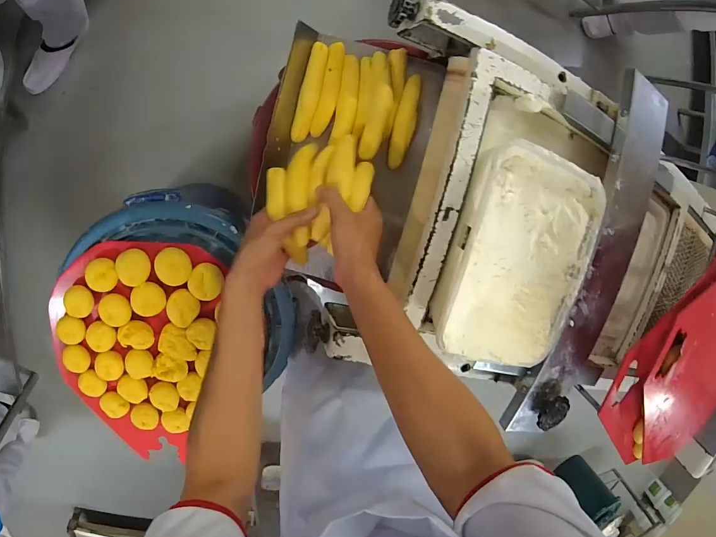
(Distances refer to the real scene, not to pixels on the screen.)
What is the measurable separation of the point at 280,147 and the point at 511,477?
19.76 inches

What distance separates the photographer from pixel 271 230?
0.453 metres

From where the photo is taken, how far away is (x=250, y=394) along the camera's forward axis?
0.412 m

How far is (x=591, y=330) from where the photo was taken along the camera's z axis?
50.9 cm

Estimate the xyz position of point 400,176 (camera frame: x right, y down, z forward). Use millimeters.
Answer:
(76, -159, 664)

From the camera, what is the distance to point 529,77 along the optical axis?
40.7 centimetres

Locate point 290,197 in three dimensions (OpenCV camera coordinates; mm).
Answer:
(-84, -90, 479)

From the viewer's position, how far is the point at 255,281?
449 millimetres

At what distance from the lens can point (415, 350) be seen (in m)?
0.360

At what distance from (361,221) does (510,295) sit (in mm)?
230

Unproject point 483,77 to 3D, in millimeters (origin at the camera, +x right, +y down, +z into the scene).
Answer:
(152, -220, 395)

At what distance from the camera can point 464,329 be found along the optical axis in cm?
49.8

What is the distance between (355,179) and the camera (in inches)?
19.06

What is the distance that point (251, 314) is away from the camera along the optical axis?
1.446 ft

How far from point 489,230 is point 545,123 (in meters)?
0.182

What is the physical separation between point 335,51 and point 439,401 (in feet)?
1.590
